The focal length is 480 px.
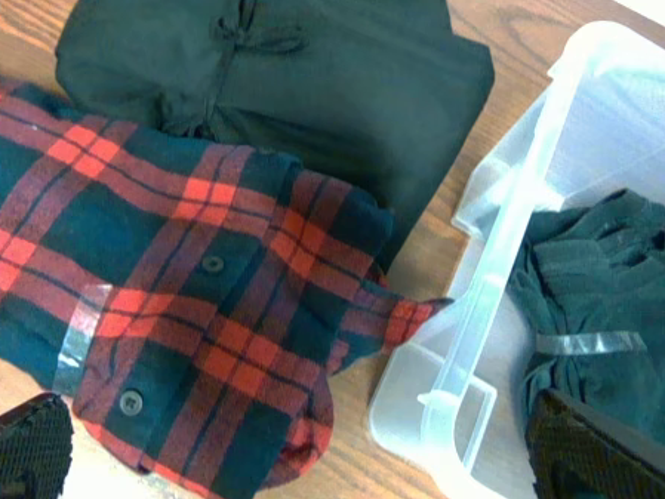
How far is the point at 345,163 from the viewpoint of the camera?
0.31 metres

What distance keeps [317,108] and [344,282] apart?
124 millimetres

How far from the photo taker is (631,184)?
0.37m

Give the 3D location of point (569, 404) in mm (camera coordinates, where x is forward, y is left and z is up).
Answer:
(87, -41, -27)

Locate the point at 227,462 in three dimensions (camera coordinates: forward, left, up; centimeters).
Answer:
(21.4, 4.8, -9.7)

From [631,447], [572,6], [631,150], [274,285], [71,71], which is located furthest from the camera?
[572,6]

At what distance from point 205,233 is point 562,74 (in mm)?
207

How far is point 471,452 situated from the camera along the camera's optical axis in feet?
1.04

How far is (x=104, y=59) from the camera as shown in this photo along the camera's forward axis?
0.927ft

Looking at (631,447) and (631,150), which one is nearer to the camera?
(631,447)

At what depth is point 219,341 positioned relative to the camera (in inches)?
8.91

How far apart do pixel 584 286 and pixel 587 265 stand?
0.01 metres

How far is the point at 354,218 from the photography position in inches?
10.31

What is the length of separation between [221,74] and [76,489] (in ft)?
0.86

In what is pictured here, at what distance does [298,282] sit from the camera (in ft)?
0.85

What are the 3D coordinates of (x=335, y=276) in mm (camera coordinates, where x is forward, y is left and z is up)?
(258, -1, -14)

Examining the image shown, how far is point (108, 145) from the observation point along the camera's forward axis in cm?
27.1

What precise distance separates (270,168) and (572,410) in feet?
0.69

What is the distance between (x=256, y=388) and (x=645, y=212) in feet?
1.03

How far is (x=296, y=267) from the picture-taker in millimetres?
262

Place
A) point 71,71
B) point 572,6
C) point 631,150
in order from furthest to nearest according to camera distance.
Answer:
point 572,6, point 631,150, point 71,71

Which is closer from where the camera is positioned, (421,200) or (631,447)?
(631,447)

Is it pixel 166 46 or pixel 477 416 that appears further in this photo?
pixel 477 416
